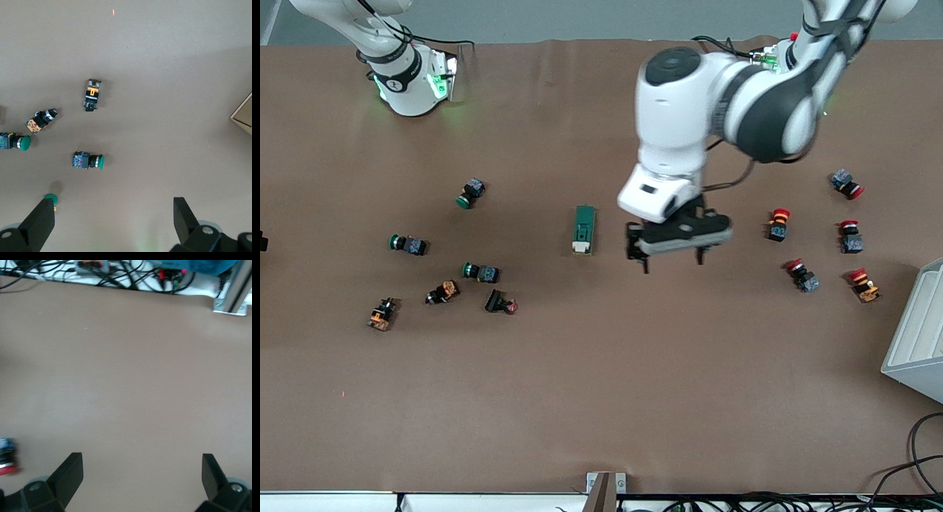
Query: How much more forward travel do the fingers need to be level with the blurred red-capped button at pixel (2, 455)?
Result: 26.9 cm
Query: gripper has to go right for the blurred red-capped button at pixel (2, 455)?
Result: nope
